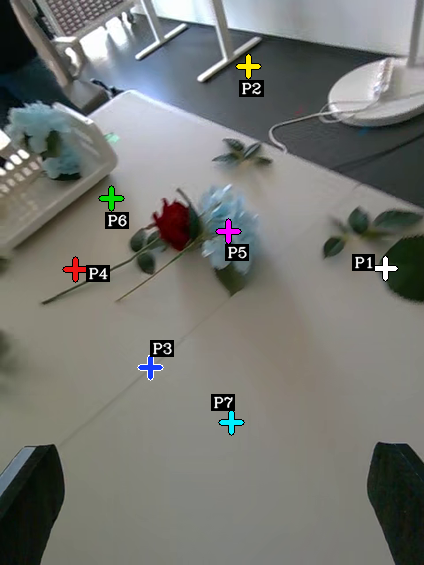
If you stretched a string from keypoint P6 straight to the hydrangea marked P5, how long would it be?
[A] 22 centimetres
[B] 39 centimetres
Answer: B
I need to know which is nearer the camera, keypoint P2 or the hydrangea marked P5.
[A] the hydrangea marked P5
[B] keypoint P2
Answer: A
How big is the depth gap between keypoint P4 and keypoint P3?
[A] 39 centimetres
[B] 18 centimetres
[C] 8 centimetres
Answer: B
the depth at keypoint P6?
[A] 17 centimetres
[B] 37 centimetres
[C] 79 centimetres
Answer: C
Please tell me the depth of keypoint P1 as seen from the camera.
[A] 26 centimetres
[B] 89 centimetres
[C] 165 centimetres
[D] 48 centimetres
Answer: D
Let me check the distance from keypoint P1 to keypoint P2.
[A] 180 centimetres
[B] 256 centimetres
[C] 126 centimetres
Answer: B
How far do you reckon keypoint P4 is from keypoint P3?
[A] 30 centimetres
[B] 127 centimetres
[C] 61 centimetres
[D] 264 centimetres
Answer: A
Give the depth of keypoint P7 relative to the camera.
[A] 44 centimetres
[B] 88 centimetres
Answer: A
